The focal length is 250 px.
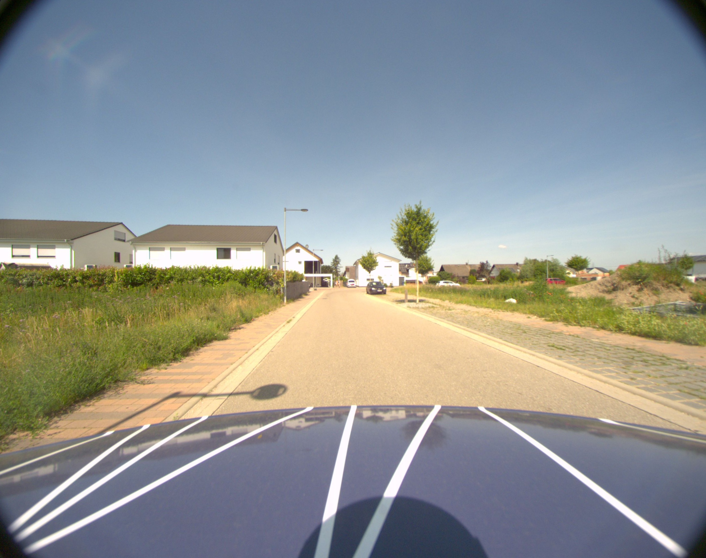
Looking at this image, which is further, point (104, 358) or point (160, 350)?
point (160, 350)

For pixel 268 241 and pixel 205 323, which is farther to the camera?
pixel 268 241

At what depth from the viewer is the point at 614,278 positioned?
1179 centimetres

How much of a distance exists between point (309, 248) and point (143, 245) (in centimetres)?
3366

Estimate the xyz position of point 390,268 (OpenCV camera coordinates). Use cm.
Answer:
(789, -296, 5453)

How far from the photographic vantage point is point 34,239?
2521 cm

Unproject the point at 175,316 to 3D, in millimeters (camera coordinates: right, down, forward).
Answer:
(-6027, 1178, 8357)

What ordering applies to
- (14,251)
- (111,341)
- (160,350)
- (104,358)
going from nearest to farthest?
1. (104,358)
2. (160,350)
3. (111,341)
4. (14,251)

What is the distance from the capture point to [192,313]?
9.59m

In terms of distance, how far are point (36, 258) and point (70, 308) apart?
2556cm

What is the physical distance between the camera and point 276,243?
34.7 m

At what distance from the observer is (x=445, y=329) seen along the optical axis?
7866 mm

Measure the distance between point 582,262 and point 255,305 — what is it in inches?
2224

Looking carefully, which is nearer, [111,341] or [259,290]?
[111,341]

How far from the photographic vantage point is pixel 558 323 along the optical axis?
768 cm

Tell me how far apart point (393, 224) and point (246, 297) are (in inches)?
372

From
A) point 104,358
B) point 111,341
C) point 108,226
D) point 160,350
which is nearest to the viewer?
point 104,358

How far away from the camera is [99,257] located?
29.3m

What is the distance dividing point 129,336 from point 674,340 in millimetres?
11211

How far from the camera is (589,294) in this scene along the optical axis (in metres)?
12.3

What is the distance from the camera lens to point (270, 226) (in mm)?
34697

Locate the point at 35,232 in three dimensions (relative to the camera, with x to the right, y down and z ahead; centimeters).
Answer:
(-3492, -535, 2715)

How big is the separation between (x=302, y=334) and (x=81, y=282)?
1695cm
